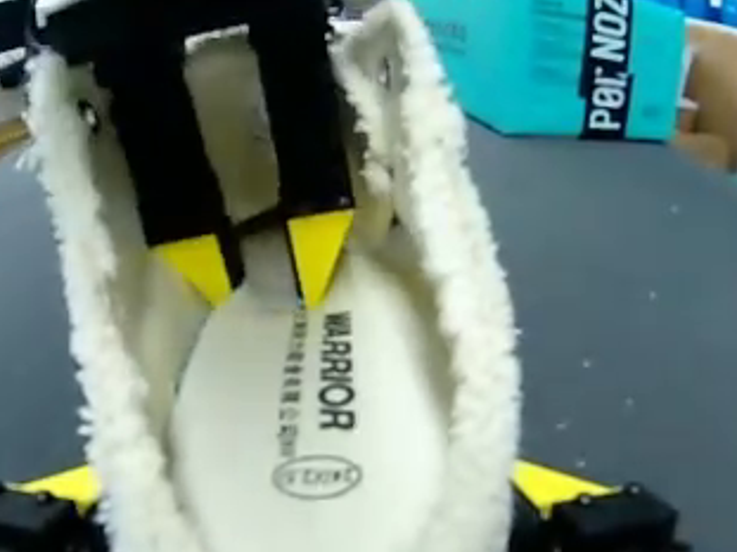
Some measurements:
Q1. Determine the distance from the point at <231, 76> to the point at <399, 420>.
Options: 104 mm | 70 mm
A1. 104 mm

Q2. Q: distance between the point at <458, 456> and the point at <598, 15>?
Options: 431 mm | 217 mm | 109 mm | 55 mm
A2. 431 mm

Q3. Quick sanity check: the point at <337, 65> more than 290 mm out from the camera?
Options: Yes | No
A3. No

